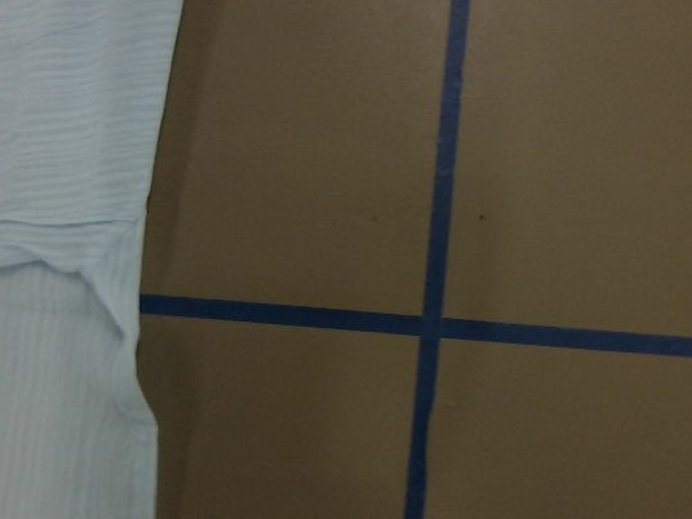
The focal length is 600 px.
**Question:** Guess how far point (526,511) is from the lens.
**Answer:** 0.294m

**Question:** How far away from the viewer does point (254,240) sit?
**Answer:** 0.297m

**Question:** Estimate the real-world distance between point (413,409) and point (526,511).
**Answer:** 0.073m

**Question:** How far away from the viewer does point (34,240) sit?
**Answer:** 0.289m

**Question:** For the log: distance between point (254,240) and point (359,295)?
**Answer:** 0.059m

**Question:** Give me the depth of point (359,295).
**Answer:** 0.297m

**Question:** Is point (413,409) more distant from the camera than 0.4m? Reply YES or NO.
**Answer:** NO

